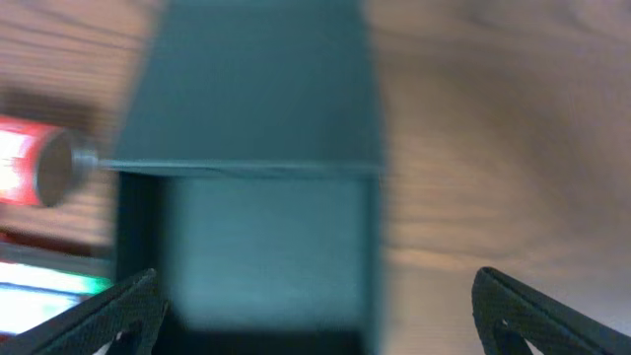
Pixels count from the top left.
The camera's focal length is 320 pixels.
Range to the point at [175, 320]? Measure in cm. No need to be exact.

It's roughly 29cm from the lens.

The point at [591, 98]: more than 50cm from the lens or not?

No

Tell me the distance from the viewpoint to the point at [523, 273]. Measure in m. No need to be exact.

The point at [523, 273] sits about 0.31m away.

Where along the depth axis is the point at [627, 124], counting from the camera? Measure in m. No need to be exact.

Roughly 0.32m.

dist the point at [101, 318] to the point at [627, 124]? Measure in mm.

They're about 449mm apart.

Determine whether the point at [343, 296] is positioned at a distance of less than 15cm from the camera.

No

